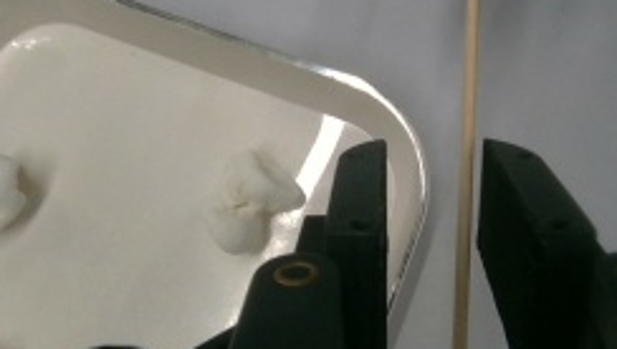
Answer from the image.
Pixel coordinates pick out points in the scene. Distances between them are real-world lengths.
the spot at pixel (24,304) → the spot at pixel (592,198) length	16.5 centimetres
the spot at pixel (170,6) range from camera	17.9 centimetres
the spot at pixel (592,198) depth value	14.7 centimetres
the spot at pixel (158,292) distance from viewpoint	16.3 centimetres
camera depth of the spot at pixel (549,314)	7.3 centimetres
